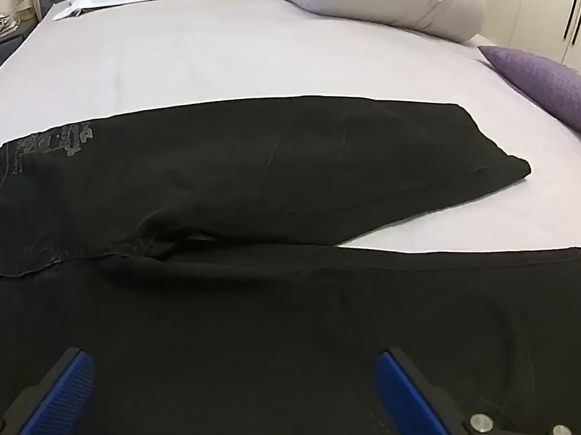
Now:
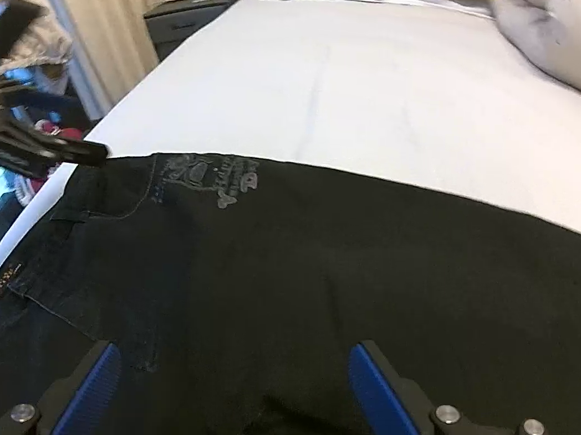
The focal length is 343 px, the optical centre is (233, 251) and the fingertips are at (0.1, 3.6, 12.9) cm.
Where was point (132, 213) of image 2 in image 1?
[0, 188]
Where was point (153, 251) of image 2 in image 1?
[28, 201]
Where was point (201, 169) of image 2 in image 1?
[46, 139]
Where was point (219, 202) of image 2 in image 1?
[68, 153]
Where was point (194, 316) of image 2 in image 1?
[77, 224]
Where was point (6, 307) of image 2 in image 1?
out of view
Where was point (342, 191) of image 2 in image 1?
[160, 121]
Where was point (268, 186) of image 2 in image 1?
[102, 133]
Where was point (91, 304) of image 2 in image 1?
out of view
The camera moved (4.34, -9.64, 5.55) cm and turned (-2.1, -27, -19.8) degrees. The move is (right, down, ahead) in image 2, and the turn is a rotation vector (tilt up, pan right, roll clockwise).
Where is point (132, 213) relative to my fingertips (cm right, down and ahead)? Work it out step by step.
Same point in image 1: (0, 188)
Lens distortion: too large to triangulate
Estimated depth ≈ 30.5 cm
Right of the camera ≈ -9.3 cm
Down from the camera ≈ -3.5 cm
Offset = (right, down, depth) − fingertips = (-9.3, -3.5, 30.5) − (0.1, 3.6, 12.9) = (-9.4, -7.1, 17.6) cm
Is that point where the fingertips would close? no
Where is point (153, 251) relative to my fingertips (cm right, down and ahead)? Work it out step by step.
Same point in image 1: (28, 201)
Lens distortion: too large to triangulate
Estimated depth ≈ 27.0 cm
Right of the camera = (x − centre x) × depth / focal length = (153 − 233) × 27.0 / 343 = -6.3 cm
Down from the camera = (y − centre y) × depth / focal length = (251 − 251) × 27.0 / 343 = 0.0 cm
Offset = (right, down, depth) − fingertips = (-6.3, 0.0, 27.0) − (0.1, 3.6, 12.9) = (-6.4, -3.6, 14.1) cm
Is that point where the fingertips would close? no
